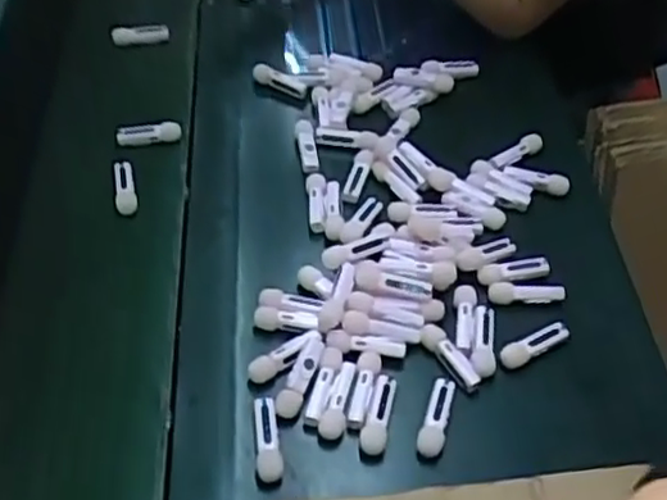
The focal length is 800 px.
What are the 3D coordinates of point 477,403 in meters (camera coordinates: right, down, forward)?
(0.115, 0.122, 0.636)

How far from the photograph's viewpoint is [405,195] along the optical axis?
77.4 cm

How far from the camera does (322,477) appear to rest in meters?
0.599

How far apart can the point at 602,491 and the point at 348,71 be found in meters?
0.528

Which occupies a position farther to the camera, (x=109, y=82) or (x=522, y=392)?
(x=109, y=82)

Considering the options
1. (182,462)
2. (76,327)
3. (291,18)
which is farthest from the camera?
(291,18)

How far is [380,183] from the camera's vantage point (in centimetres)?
78.4

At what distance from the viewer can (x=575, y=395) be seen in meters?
0.644

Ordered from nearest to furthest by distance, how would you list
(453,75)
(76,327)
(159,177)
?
(76,327), (159,177), (453,75)

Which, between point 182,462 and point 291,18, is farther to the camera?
point 291,18

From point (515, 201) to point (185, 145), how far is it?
0.345 metres

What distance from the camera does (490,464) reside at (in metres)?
0.609

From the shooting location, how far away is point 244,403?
0.632m

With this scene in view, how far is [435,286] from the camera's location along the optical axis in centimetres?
69.1

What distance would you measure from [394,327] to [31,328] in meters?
0.315

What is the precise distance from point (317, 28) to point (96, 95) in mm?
320

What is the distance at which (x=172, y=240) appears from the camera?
0.749 meters

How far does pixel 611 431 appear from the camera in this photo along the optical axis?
61.9 cm

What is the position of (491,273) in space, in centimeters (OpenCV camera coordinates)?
(14.2, 2.1, 71.8)

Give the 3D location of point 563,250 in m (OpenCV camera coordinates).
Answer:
(0.212, 0.001, 0.737)

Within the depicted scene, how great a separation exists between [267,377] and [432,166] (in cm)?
27.0

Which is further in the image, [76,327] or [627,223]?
[627,223]

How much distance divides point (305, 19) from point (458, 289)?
1.578 feet
